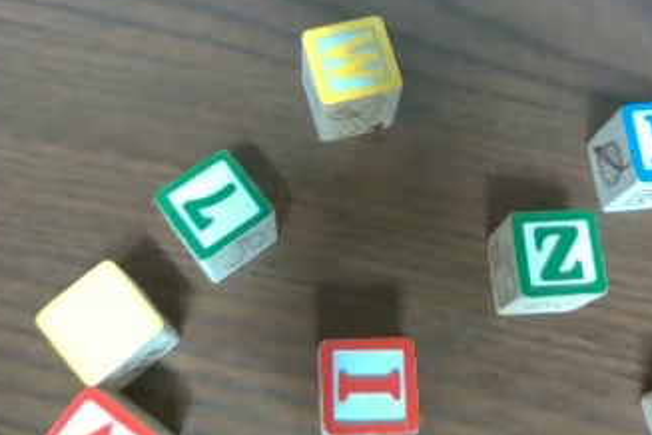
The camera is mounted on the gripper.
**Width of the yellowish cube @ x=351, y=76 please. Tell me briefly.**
Around 0.033 metres, I'd say.

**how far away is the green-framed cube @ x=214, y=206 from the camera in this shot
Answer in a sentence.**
That's 0.216 metres.

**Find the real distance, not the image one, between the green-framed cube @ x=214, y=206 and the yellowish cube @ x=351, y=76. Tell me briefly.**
roughly 0.067 metres

